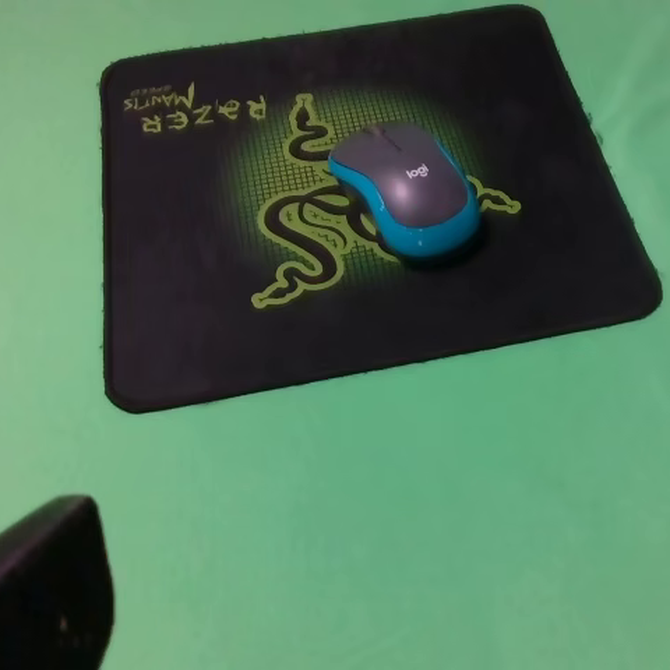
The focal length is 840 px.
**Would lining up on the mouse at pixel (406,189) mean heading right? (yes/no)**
no

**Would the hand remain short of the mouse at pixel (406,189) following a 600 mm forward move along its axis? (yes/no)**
no

